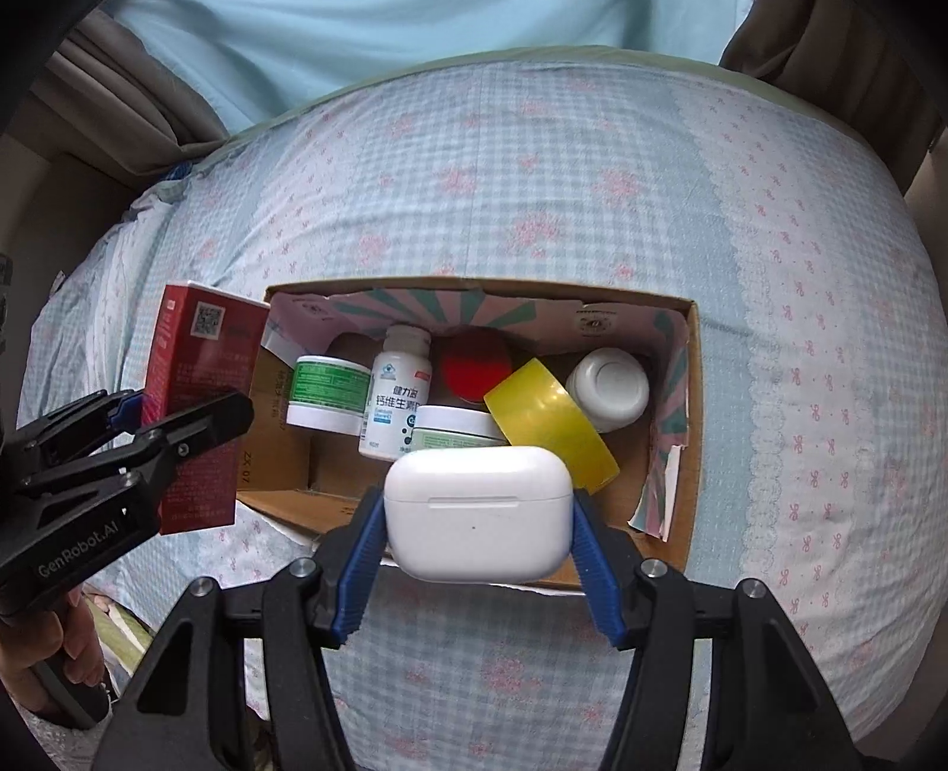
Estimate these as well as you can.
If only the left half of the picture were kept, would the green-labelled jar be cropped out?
no

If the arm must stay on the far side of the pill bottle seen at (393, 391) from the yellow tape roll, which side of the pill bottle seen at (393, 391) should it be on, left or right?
left

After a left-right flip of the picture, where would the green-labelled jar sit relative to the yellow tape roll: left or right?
right

